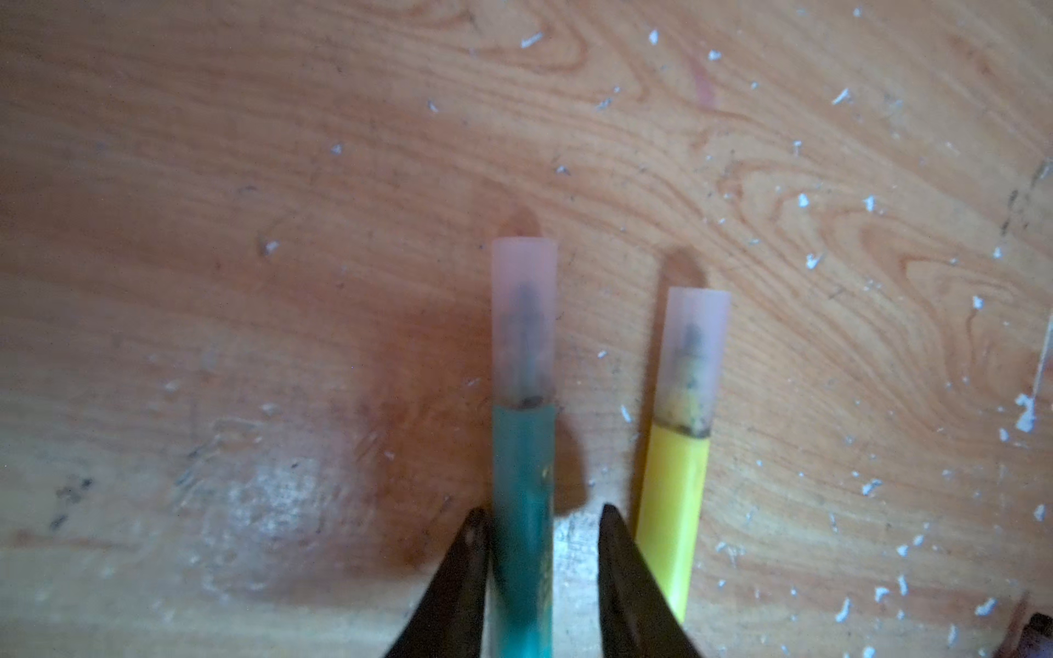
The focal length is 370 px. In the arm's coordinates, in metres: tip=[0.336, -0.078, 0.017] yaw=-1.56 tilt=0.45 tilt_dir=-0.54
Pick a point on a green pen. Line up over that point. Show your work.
Green pen: at (521, 513)
Going straight down, the gripper lands at: (532, 529)
Offset right in the image ≈ -0.005 m
Offset up in the image ≈ 0.008 m
Image right, in the arm's axes = (cos(yaw), sin(yaw)) = (cos(-1.56), sin(-1.56)) = (0.011, -1.000)
Image up, in the arm's axes = (-sin(yaw), cos(yaw)) = (1.000, 0.011)
Move = offset right × image right + offset up × image up = -0.005 × (0.011, -1.000) + 0.008 × (1.000, 0.011) = (0.008, 0.005) m
Target = tip + move = (0.336, -0.078) + (0.008, 0.005) = (0.344, -0.073) m
Distance to move = √(0.008² + 0.005²) = 0.009 m
Already lined up (within 0.02 m)? 0.009 < 0.02, so yes
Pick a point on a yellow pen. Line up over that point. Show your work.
Yellow pen: at (675, 500)
Going straight down, the gripper lands at: (532, 529)
Offset right in the image ≈ 0.037 m
Offset up in the image ≈ 0.005 m
Image right, in the arm's axes = (cos(yaw), sin(yaw)) = (cos(-1.56), sin(-1.56)) = (0.011, -1.000)
Image up, in the arm's axes = (-sin(yaw), cos(yaw)) = (1.000, 0.011)
Move = offset right × image right + offset up × image up = 0.037 × (0.011, -1.000) + 0.005 × (1.000, 0.011) = (0.005, -0.037) m
Target = tip + move = (0.336, -0.078) + (0.005, -0.037) = (0.341, -0.115) m
Distance to move = √(0.005² + (-0.037)²) = 0.037 m
Already lined up (within 0.02 m)? 0.037 ≥ 0.02, so no
